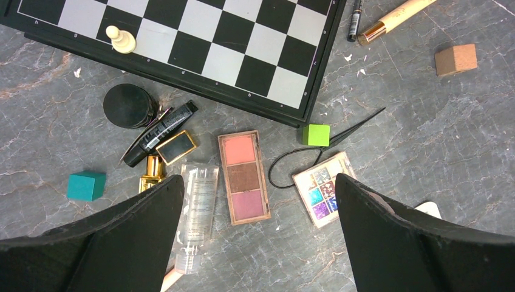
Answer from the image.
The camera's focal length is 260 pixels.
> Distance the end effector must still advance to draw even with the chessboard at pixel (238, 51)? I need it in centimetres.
16.8 centimetres
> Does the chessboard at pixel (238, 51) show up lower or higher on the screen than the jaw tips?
higher
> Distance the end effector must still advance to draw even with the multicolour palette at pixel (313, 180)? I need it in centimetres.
8.9 centimetres
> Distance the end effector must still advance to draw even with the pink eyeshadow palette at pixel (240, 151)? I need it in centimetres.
11.0 centimetres
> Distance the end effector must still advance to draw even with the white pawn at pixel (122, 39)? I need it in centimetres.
15.2 centimetres
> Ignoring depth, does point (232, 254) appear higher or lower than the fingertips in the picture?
lower
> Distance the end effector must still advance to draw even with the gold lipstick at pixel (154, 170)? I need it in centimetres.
8.1 centimetres
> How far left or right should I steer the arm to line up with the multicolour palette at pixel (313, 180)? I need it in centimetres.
6.5 centimetres to the right
